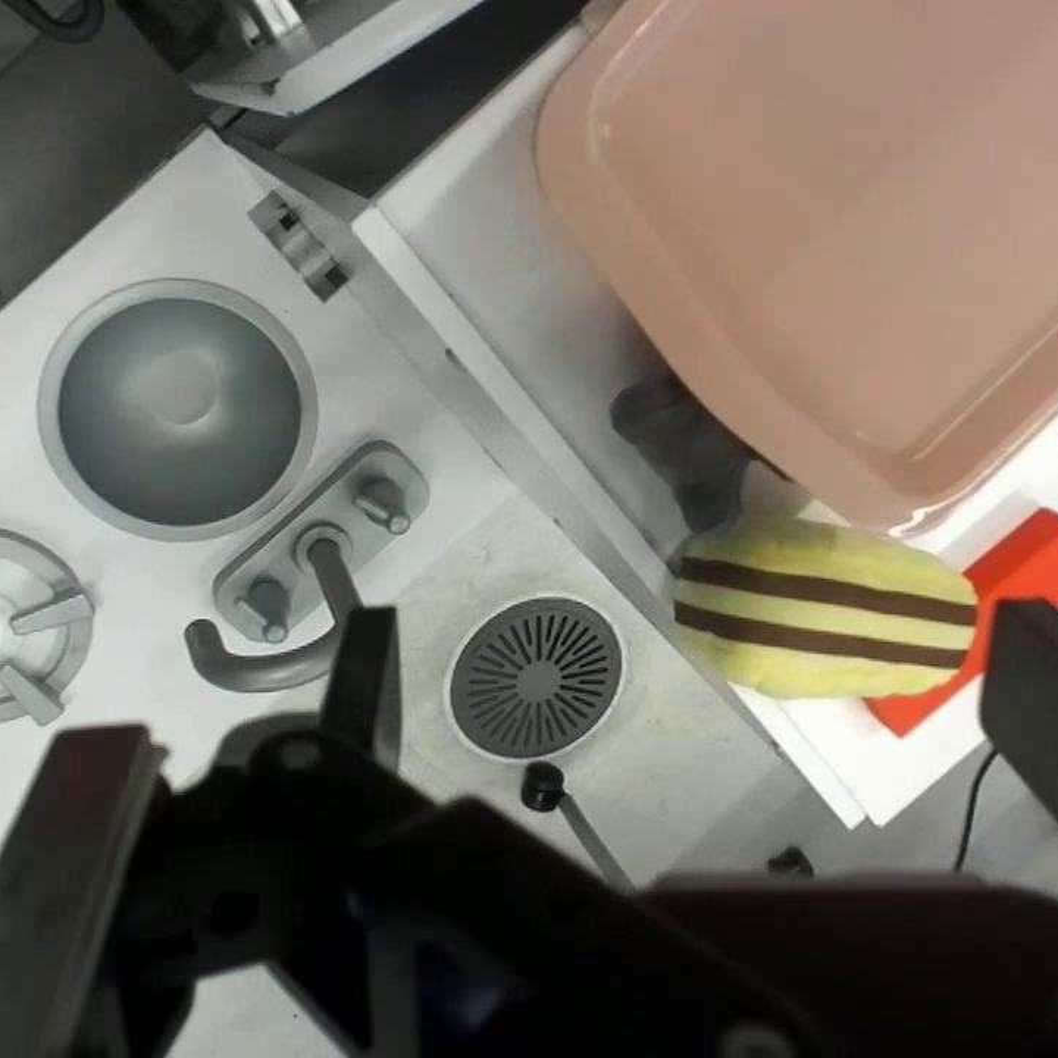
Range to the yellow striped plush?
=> Roughly 29.5 centimetres.
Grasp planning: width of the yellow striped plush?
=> Roughly 4.9 centimetres.
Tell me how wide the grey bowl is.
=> Roughly 15.8 centimetres.
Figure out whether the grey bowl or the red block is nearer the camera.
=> The red block.
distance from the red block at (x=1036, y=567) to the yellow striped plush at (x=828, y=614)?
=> Roughly 12.3 centimetres.
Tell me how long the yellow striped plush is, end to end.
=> Roughly 8.7 centimetres.
